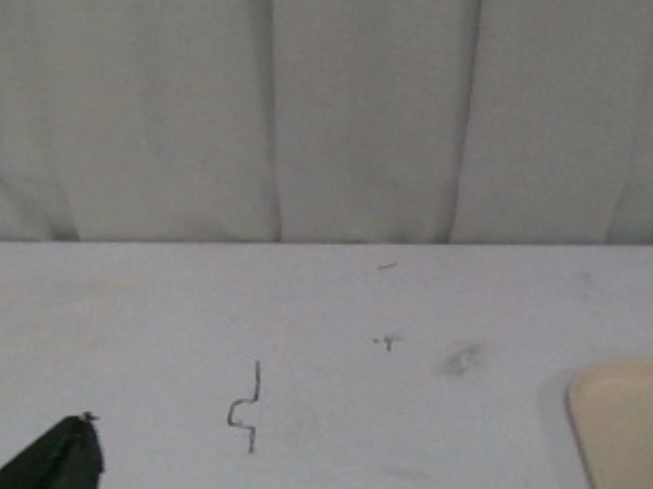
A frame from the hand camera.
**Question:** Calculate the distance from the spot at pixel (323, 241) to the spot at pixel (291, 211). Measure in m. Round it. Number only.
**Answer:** 0.04

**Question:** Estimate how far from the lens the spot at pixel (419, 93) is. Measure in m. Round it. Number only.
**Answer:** 0.51

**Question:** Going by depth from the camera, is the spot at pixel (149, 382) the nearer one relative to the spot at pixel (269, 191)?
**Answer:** yes

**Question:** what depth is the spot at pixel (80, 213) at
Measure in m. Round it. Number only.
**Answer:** 0.58

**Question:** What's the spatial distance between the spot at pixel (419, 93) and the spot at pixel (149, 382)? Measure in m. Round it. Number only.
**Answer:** 0.23

